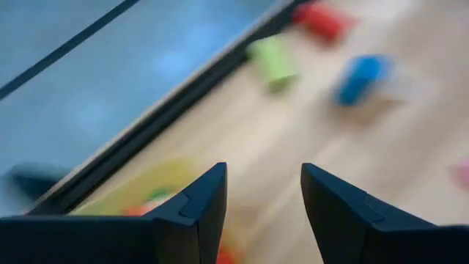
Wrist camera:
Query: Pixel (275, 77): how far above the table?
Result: 1.0in
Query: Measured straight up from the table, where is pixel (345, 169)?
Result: 0.0in
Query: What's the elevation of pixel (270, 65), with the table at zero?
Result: 1.0in
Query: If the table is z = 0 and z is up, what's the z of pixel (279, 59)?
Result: 1.0in
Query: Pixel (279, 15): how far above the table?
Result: 0.7in
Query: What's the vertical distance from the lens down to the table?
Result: 10.5in
